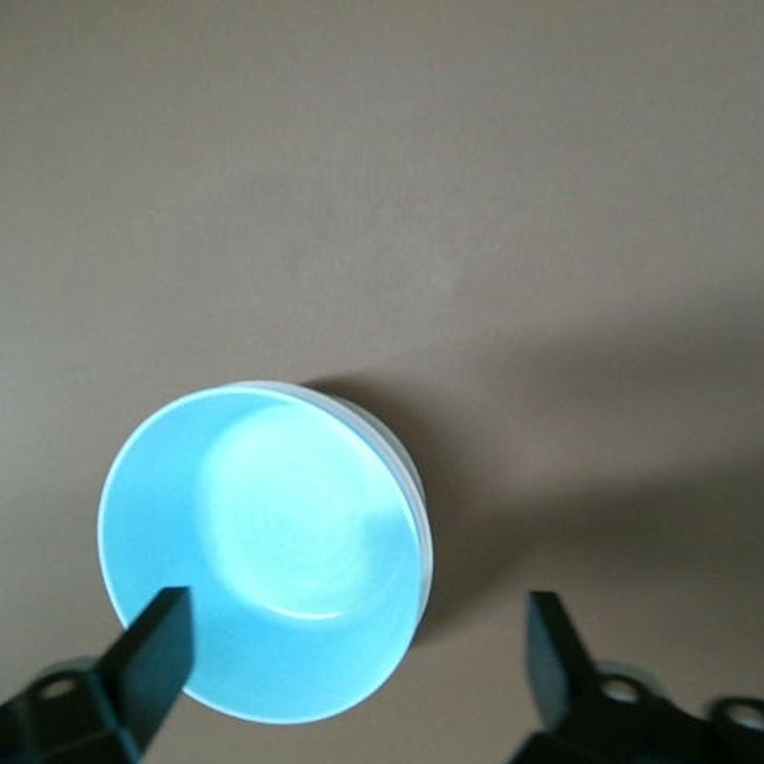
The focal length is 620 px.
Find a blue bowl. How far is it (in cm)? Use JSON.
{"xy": [266, 497], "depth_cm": 25.6}
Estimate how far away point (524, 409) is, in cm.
24.3
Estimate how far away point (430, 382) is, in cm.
25.1
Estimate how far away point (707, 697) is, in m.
0.239
